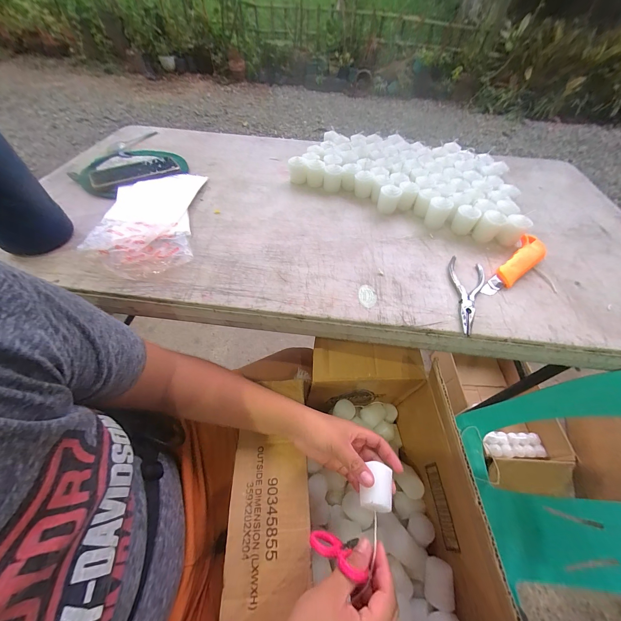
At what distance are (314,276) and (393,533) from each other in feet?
1.352

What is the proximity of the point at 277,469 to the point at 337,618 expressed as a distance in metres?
0.159

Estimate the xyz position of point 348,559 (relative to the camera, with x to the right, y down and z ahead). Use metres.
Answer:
(0.037, 0.244, 0.256)

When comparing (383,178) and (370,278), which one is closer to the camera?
(370,278)

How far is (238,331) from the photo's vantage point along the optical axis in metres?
1.170

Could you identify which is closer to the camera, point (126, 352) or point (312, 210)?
point (126, 352)

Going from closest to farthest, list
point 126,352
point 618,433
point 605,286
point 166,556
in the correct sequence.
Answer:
point 126,352, point 166,556, point 605,286, point 618,433

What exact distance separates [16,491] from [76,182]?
0.554m

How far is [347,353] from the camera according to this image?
439mm

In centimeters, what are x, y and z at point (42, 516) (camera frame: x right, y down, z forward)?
(-17.6, 13.6, 17.2)

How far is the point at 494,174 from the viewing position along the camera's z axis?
0.539 meters

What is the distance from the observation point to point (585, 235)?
1.643ft

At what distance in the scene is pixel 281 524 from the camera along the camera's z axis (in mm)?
321

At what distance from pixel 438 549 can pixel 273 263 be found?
0.500m

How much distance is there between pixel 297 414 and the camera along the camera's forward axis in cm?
35.0

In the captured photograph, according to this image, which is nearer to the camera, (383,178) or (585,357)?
(585,357)

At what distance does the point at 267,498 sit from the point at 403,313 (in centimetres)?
30.2

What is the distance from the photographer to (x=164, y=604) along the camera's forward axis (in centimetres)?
27.6

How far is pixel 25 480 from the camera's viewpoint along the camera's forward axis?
6.53 inches

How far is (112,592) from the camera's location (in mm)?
216

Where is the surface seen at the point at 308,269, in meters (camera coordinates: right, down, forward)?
(-0.003, -0.063, 0.399)

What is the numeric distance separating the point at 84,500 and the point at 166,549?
0.533ft

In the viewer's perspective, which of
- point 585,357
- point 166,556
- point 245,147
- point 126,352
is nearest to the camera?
point 126,352
